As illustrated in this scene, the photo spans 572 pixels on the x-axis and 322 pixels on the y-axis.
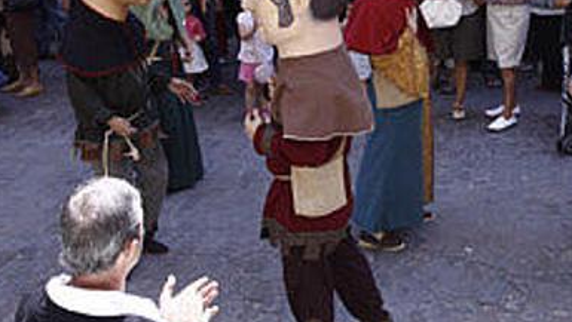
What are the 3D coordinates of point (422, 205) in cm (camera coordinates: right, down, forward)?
(79, 26, 615)

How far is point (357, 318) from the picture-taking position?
202 inches

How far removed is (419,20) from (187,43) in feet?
5.98

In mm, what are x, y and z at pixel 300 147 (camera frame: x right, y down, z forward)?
(64, -56, 4489)

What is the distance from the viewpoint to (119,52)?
5689mm

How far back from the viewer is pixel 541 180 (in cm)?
700

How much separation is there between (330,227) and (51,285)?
1.90m

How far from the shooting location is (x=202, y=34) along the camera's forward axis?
8988mm

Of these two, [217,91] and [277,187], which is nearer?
[277,187]

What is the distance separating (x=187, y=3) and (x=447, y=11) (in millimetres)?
2212

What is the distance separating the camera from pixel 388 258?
19.8 feet

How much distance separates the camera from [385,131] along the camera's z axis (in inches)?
232

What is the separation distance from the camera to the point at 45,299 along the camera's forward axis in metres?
2.87

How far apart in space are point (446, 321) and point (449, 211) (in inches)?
56.2

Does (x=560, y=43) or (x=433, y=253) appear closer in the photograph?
(x=433, y=253)

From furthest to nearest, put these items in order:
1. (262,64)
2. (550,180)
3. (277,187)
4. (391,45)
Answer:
1. (262,64)
2. (550,180)
3. (391,45)
4. (277,187)

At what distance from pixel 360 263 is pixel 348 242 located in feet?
0.46

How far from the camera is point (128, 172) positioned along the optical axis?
19.5 ft

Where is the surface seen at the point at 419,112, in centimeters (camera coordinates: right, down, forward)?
(75, -27, 593)

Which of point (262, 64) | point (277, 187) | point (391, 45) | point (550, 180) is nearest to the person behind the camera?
point (277, 187)

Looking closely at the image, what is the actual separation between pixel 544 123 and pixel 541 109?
42cm

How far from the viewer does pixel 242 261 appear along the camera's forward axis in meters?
6.18

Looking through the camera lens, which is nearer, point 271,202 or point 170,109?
point 271,202
